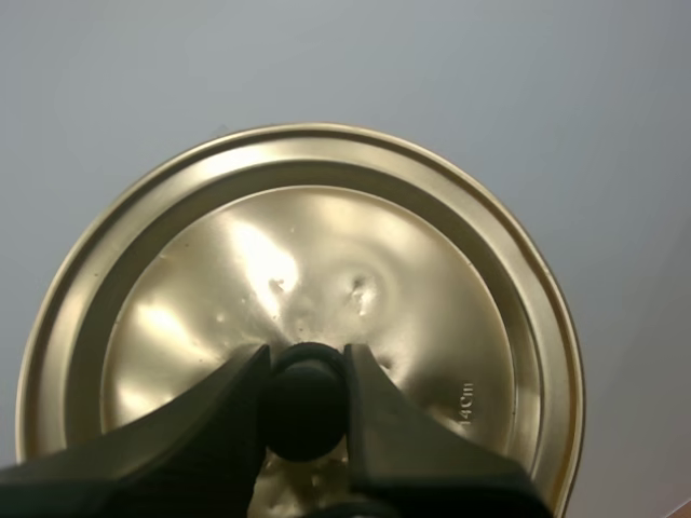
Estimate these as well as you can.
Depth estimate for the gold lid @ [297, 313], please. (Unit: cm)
Depth: 13.8 cm.

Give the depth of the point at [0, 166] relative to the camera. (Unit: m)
It's about 0.307 m away.

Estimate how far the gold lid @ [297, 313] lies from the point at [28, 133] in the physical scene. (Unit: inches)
Around 11.7 in.

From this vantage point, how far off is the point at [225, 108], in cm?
About 31.1 cm.

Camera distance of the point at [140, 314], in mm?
137 mm, roughly.

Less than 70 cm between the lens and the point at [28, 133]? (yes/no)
Yes

